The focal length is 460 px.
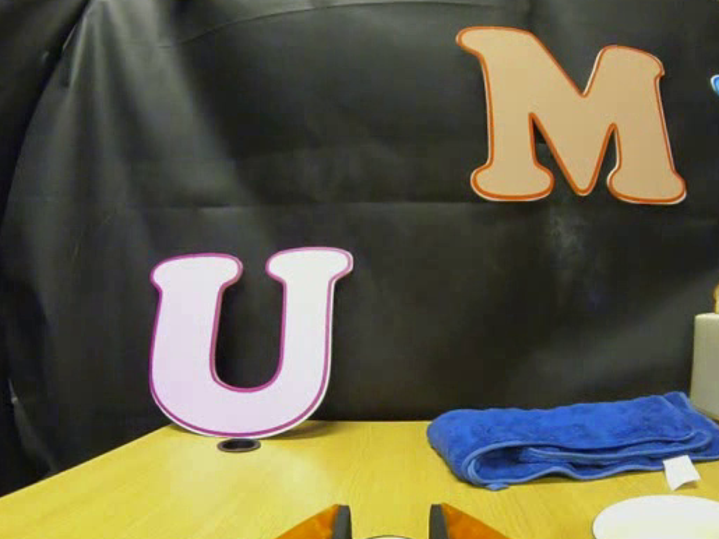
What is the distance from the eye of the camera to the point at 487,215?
60.3 centimetres

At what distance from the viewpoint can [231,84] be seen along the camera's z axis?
0.647 meters

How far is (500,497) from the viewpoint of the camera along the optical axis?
330 mm

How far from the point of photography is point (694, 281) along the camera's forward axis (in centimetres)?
57.3

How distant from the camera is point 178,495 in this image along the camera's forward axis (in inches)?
13.26

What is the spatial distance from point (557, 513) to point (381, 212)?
48.1cm

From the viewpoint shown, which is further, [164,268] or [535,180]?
[164,268]

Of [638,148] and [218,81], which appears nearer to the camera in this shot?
[638,148]

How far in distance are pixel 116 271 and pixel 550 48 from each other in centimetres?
78.1

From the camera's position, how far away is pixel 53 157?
0.613m

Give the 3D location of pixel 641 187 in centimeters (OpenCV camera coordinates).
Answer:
(42.0, -15.2, 56.8)

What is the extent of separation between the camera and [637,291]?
583 millimetres

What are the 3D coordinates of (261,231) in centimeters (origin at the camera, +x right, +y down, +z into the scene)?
(-14.6, -6.6, 65.2)

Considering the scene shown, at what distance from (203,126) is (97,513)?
0.619 meters

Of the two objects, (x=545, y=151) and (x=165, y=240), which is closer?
(x=545, y=151)

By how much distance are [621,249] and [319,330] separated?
18.33 inches

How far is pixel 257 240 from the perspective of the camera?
653mm

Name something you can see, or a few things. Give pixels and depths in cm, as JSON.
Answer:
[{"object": "table", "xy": [87, 527], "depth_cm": 24.5}]
